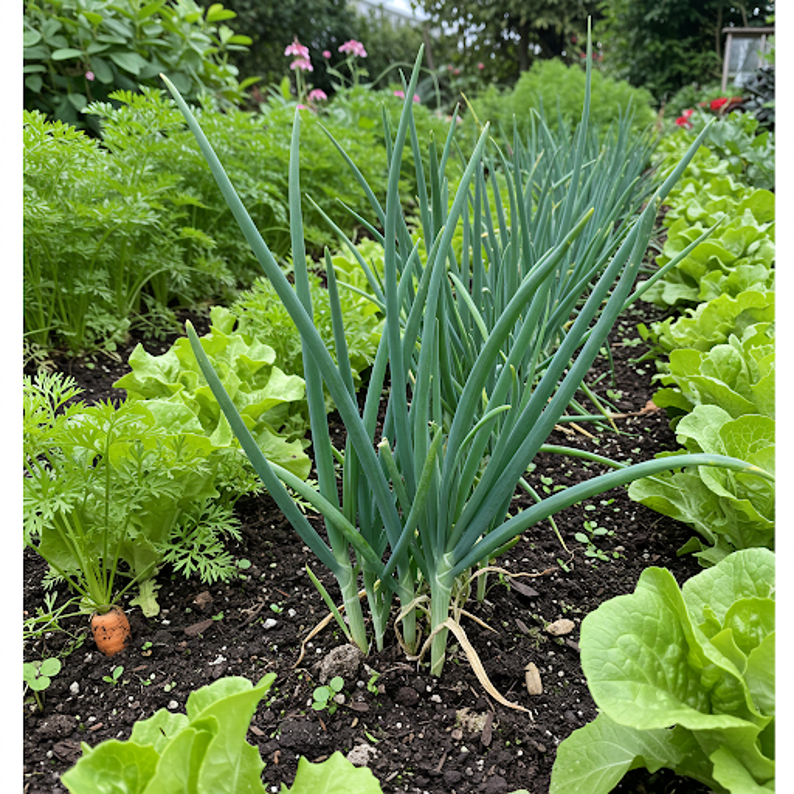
Question: In terms of depth, which comes first from the camera: the broad green leaf at (x=649, y=659) or the orange carrot root?
Answer: the broad green leaf

Question: Figure out whether the point at (x=236, y=596) or the point at (x=363, y=504) is nearer the camera.
Answer: the point at (x=363, y=504)

Question: How far is the orange carrot root at (x=110, y=631) away from the broad green leaf at (x=649, y=659) in millimeters?
Answer: around 433 millimetres

Question: What distance separates the point at (x=619, y=442) from the camera in millimeters?
Answer: around 1051 millimetres

Question: depth from camera for the weed seedling at (x=41, y=676)
[millimeters]
Answer: around 707 millimetres

Question: Could you estimate how far the point at (x=763, y=569) is from the camera in millimeters?
Answer: around 622 millimetres

Question: Straight-line distance, the point at (x=236, y=596) to the weed seedling at (x=41, y=676) in millimeters?
Answer: around 173 millimetres

